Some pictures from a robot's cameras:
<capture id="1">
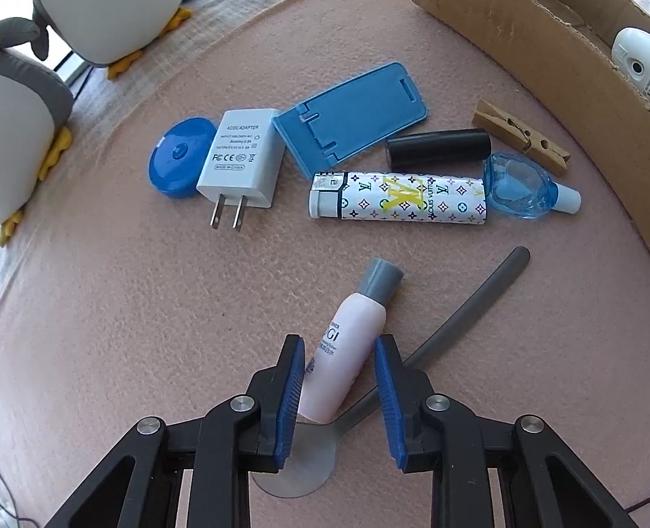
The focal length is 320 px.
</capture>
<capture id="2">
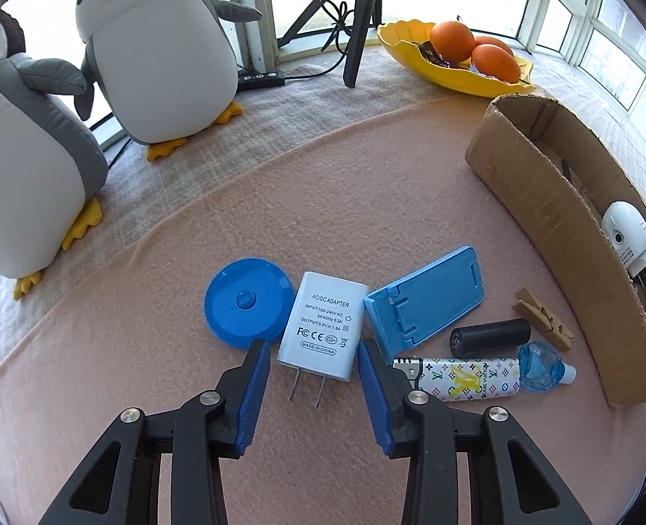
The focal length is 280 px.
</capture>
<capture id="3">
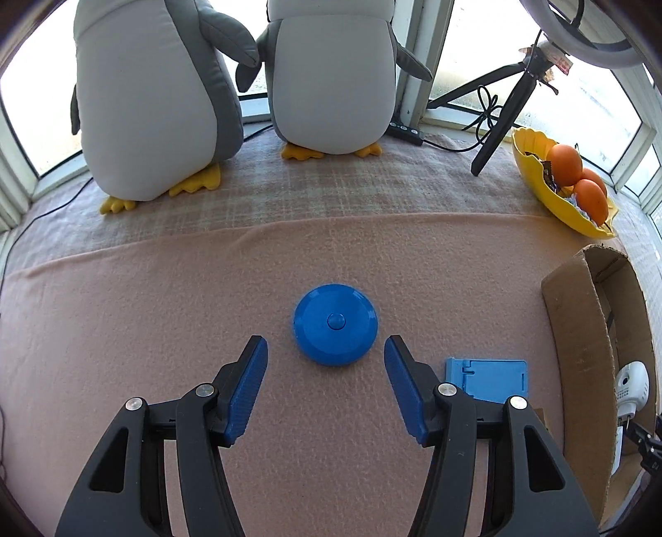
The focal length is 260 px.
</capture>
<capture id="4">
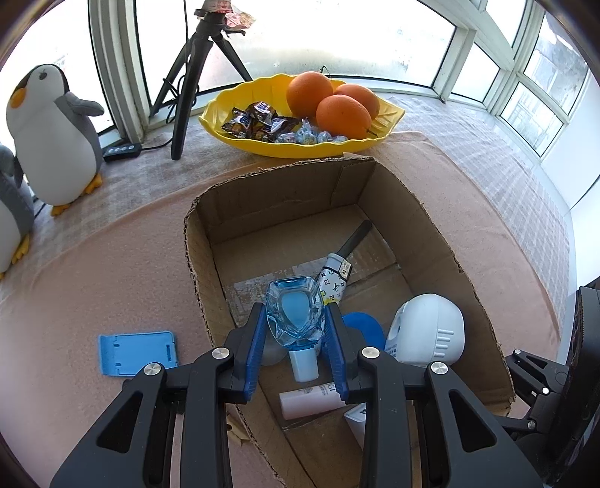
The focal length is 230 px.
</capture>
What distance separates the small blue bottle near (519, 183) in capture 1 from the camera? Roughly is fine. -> About 0.12 m.
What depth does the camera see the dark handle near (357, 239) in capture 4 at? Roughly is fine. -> 0.21 m, roughly.
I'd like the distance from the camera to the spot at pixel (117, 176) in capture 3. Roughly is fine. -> Roughly 0.17 m from the viewpoint.
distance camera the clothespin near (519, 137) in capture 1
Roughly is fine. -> Somewhere near 0.13 m.
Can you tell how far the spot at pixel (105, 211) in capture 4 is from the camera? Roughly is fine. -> Estimated at 0.20 m.
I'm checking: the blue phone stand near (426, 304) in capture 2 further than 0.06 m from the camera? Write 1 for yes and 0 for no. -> 1
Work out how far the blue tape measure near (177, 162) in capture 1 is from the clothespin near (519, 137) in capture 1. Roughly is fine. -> Somewhere around 0.18 m.
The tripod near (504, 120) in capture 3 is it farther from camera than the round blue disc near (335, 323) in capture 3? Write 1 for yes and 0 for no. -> 1
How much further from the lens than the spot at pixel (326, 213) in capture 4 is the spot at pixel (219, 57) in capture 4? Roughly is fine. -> 0.05 m.
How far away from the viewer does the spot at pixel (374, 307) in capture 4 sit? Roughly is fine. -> It's 0.18 m away.
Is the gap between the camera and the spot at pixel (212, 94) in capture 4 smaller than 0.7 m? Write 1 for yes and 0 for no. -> 1
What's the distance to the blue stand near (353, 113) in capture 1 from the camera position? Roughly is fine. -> 0.14 m.
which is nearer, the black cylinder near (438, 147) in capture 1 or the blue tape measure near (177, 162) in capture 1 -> That's the black cylinder.
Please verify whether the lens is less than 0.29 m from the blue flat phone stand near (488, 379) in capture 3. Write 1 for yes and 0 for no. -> 1
